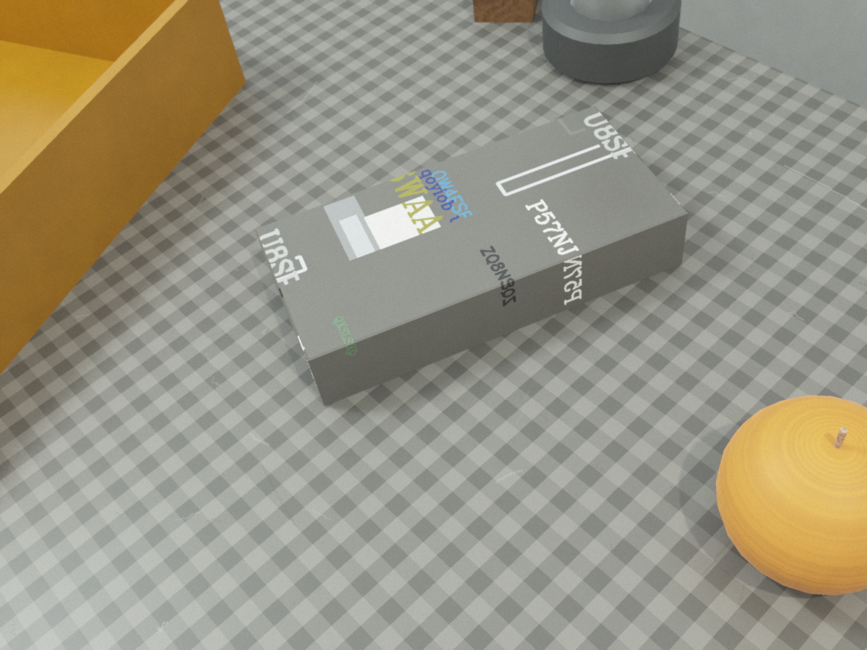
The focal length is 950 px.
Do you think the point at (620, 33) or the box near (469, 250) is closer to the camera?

The box near (469, 250) sits closer.

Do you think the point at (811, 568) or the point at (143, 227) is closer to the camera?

The point at (811, 568) sits closer.

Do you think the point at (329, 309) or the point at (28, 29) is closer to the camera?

The point at (329, 309) sits closer.

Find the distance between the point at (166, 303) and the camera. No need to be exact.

50 cm or so.

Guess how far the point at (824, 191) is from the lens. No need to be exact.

About 49 cm.

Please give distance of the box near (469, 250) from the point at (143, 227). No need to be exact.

It's about 20 cm.

